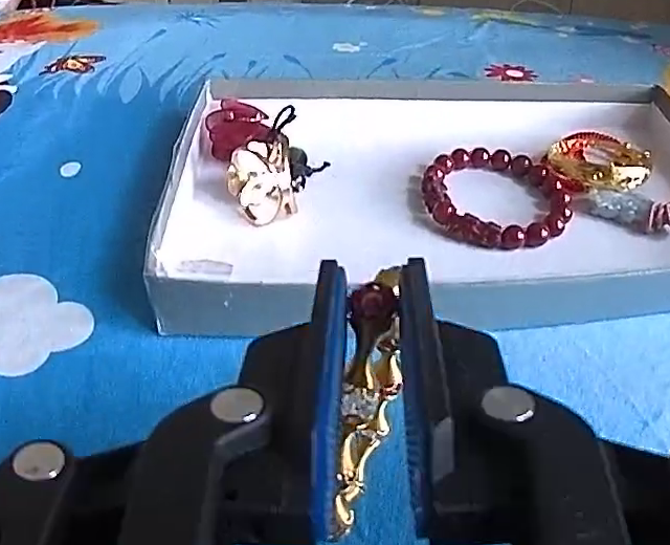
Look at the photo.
Which object has the greater depth, pixel (x=184, y=159) or pixel (x=16, y=319)?
A) pixel (x=184, y=159)
B) pixel (x=16, y=319)
-> A) pixel (x=184, y=159)
Please tell me the depth of pixel (x=412, y=139) as seen from the camera.
A) 39.7 inches
B) 23.8 inches
C) 14.2 inches
D) 66.2 inches
-> C) 14.2 inches
Say the depth of pixel (x=596, y=347).
A) 15.9 inches
B) 25.0 inches
C) 39.4 inches
D) 10.1 inches
-> D) 10.1 inches
